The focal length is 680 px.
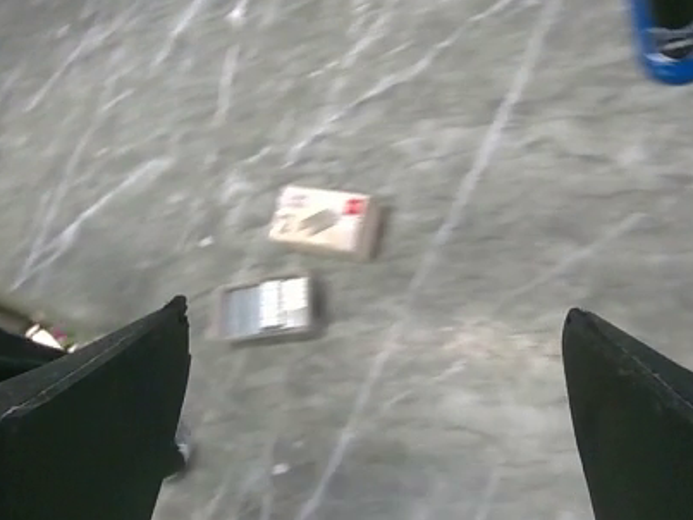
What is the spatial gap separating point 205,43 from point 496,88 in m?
0.216

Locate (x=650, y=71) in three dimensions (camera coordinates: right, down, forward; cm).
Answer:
(14.4, -8.9, 30.7)

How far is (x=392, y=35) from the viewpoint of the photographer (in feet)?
1.278

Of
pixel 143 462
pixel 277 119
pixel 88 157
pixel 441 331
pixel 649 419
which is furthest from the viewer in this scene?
pixel 88 157

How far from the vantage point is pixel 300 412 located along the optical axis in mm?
352

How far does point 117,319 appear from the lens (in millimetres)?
431

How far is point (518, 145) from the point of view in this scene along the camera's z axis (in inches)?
13.11

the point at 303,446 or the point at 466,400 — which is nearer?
the point at 466,400

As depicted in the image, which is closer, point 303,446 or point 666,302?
point 666,302

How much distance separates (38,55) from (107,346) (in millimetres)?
511

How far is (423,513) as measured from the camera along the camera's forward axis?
307mm

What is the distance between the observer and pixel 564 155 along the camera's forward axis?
1.050 feet

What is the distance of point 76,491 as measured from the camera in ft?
0.339

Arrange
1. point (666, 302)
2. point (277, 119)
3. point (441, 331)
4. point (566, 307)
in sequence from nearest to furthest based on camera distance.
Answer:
point (666, 302), point (566, 307), point (441, 331), point (277, 119)

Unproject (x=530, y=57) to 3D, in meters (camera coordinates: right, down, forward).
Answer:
(0.096, -0.105, 0.343)

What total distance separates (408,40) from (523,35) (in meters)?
0.068

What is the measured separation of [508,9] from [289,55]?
0.139 metres

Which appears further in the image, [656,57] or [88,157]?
[88,157]

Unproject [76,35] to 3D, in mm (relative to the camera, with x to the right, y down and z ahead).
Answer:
(-210, -175, 536)

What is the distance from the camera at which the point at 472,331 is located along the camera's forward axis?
1.047 feet

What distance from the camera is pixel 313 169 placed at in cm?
39.0

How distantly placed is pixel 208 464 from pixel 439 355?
14.1cm

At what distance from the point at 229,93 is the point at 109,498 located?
1.175 ft
